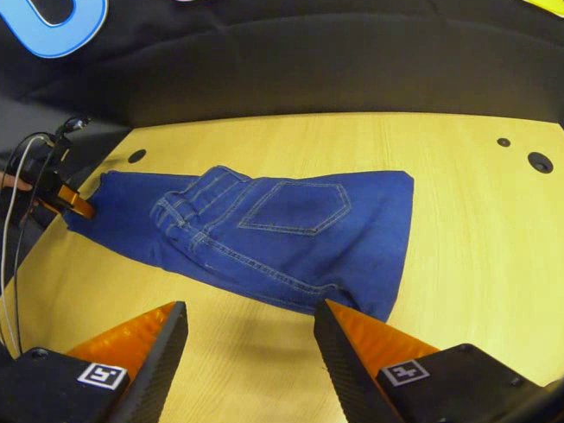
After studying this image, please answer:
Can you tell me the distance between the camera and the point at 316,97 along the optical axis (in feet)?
1.53

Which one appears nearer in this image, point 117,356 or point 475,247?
point 117,356

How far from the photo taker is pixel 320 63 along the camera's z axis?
380 millimetres

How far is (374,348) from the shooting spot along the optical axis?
0.10 meters

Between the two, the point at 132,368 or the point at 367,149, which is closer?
the point at 132,368

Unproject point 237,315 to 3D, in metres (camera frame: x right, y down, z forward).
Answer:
(-0.050, 0.144, 0.311)

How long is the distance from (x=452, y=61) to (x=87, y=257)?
0.74m

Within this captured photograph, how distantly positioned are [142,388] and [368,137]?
1.599 ft

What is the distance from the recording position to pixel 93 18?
277 mm

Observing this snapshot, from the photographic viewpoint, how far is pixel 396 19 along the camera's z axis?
0.886 ft

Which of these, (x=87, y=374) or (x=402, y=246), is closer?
(x=87, y=374)

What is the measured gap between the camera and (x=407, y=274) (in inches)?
11.66

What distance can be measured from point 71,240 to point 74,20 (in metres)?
0.51

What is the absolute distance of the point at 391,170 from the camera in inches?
15.16

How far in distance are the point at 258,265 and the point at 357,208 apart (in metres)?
0.15

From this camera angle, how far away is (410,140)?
430 mm

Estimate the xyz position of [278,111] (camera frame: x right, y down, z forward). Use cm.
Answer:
(-0.3, -22.7, 52.5)

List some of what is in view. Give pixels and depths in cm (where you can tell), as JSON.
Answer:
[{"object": "blue jeans", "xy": [258, 237], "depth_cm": 37.2}, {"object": "pale wood-grain tabletop", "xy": [489, 259]}]
